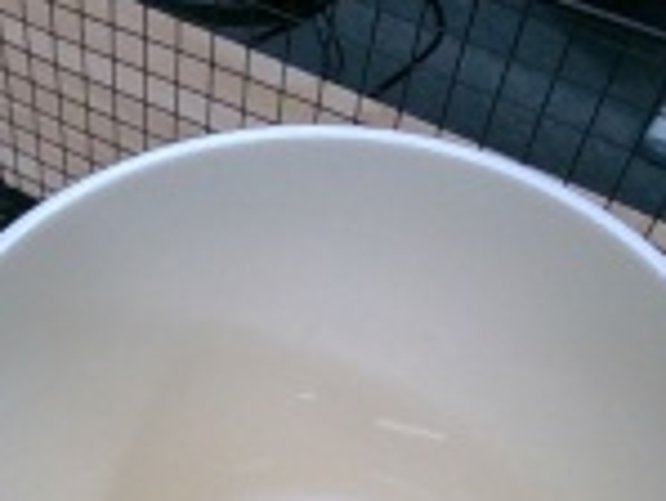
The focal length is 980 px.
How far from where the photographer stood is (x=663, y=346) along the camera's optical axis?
9.5 centimetres

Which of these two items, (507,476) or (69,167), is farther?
(69,167)

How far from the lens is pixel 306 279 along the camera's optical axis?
0.358 ft

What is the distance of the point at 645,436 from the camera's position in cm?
9.7

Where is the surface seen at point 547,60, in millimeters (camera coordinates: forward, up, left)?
(1642, 307, -343)

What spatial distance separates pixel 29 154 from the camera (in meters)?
0.414

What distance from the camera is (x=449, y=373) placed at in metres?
0.110

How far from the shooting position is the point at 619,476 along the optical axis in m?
0.100

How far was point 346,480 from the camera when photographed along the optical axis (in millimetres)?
120

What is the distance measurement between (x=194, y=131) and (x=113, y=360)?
35.0cm

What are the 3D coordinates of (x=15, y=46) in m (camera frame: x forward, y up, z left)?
(0.464, 0.099, 0.154)

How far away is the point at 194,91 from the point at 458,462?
36.7cm

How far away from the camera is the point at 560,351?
0.338 feet

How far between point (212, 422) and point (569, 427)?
0.040 meters

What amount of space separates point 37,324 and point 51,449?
0.014 metres

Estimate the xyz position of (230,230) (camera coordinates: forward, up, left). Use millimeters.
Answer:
(104, 2, 11)

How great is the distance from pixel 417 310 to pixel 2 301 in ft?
0.148

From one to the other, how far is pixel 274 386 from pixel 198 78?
37.1cm

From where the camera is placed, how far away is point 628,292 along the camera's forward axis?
97 millimetres
